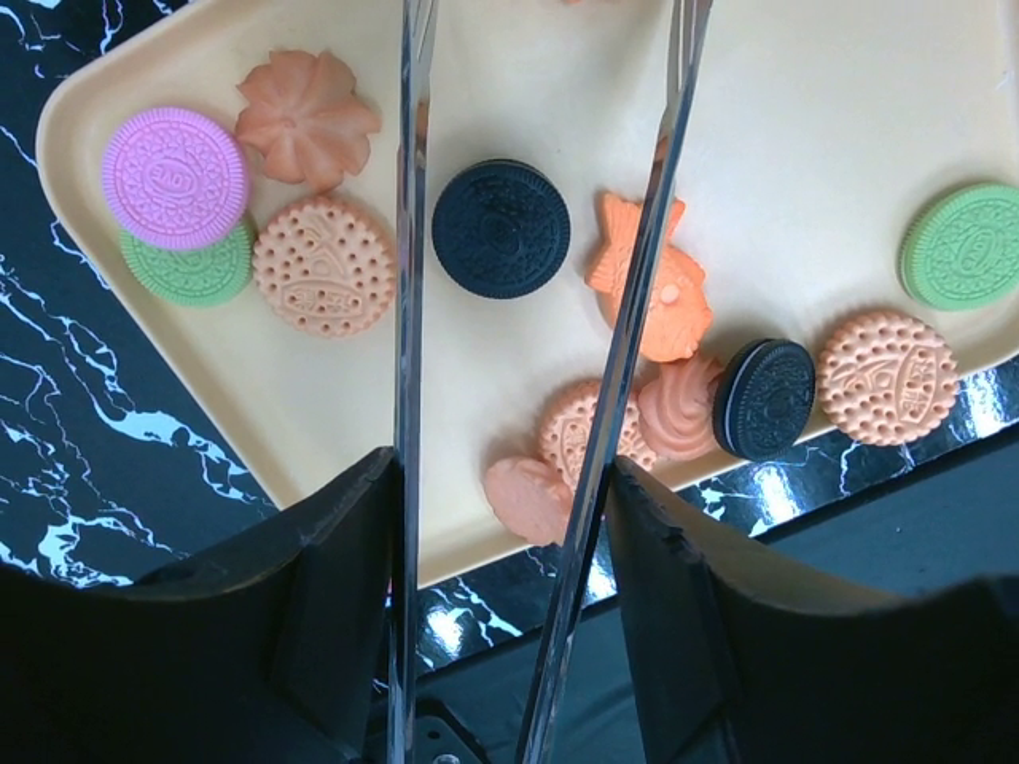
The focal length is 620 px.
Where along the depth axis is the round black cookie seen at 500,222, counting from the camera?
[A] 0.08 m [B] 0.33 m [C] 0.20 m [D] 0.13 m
C
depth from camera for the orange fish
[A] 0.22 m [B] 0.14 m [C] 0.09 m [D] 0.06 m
A
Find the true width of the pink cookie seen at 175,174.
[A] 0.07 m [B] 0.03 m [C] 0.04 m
C
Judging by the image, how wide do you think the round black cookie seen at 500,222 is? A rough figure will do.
0.05 m
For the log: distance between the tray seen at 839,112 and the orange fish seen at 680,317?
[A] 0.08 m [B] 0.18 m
A
